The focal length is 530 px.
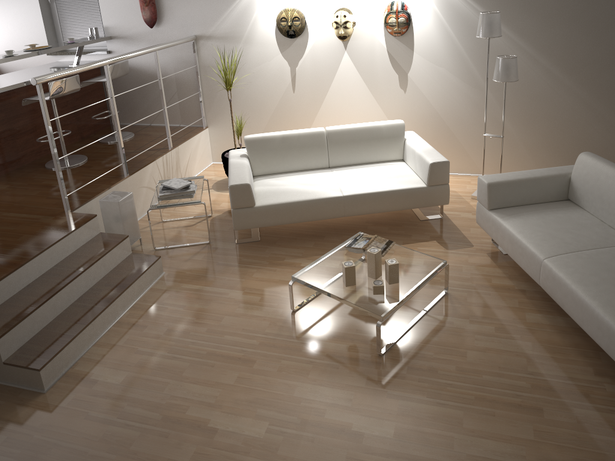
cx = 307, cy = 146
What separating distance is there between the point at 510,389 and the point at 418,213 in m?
2.05

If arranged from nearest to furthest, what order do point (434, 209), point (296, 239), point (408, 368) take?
1. point (408, 368)
2. point (296, 239)
3. point (434, 209)

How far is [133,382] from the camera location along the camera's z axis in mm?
2894

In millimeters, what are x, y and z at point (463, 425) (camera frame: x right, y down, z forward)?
(736, 1321, 2484)

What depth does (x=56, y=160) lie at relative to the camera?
3.91 metres

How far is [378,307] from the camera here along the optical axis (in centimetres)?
298

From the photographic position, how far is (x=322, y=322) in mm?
3282

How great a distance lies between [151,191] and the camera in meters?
5.06

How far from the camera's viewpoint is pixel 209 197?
479 cm

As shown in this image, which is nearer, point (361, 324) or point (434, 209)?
point (361, 324)

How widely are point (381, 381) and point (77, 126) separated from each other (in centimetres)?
452

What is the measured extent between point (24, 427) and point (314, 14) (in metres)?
4.11

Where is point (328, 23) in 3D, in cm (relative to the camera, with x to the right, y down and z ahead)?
(22, -124, 531)

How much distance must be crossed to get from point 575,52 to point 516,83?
1.82 ft

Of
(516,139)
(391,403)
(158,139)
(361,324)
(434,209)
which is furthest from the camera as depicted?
(158,139)

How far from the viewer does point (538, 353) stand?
291cm

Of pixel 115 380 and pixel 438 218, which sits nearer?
pixel 115 380

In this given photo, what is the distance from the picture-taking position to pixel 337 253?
359 cm

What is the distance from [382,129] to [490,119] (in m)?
1.18

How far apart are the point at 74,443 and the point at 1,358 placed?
2.35ft

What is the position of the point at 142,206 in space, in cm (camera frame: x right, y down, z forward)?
(-155, 56, 494)

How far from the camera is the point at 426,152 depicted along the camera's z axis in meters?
4.42

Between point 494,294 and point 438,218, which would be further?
point 438,218
